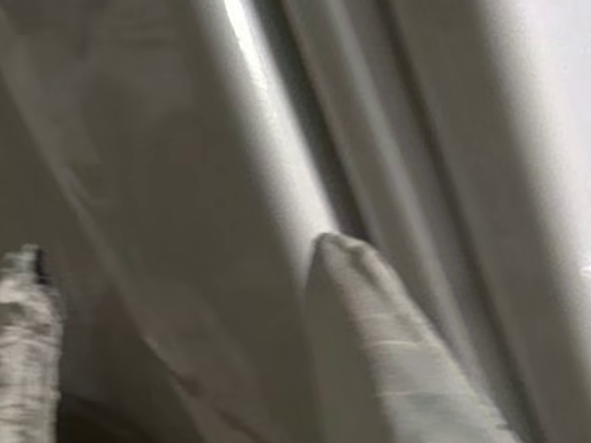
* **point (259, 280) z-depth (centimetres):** 18.0
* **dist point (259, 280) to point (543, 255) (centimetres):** 5.3
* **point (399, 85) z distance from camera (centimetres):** 15.7
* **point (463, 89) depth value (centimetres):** 15.3
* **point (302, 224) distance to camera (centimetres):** 16.8
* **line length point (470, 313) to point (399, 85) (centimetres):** 4.2
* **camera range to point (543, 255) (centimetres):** 15.5
